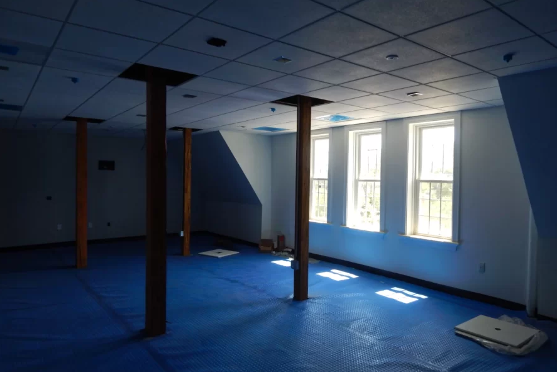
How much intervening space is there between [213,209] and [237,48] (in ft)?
27.8

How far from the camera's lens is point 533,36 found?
9.13 feet

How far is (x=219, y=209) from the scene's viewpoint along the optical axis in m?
11.0

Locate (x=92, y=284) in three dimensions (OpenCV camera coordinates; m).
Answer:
(-2.96, 1.57, 6.08)

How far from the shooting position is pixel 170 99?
520cm

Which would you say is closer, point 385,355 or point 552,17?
point 552,17

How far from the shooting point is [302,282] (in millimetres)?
5391

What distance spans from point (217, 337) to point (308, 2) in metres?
3.42

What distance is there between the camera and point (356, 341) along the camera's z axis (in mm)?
4100

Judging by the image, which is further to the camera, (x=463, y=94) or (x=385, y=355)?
(x=463, y=94)

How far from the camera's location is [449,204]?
19.8 feet

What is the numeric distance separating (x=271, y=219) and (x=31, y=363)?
643cm

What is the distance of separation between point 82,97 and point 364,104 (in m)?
3.83

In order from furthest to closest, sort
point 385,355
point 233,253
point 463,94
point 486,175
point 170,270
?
1. point 233,253
2. point 170,270
3. point 486,175
4. point 463,94
5. point 385,355

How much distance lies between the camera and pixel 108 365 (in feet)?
11.5

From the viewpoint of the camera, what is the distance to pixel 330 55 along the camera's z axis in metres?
3.30

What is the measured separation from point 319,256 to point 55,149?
679 centimetres

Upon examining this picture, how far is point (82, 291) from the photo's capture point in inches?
225

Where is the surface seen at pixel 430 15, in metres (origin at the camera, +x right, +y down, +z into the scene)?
(0.99, -1.11, 2.48)

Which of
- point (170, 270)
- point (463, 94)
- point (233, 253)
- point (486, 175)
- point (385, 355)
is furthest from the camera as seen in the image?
point (233, 253)

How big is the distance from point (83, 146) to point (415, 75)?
6.02 metres

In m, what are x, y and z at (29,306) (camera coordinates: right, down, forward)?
(-3.27, 1.58, 5.02)

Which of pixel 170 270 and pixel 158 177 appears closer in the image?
pixel 158 177
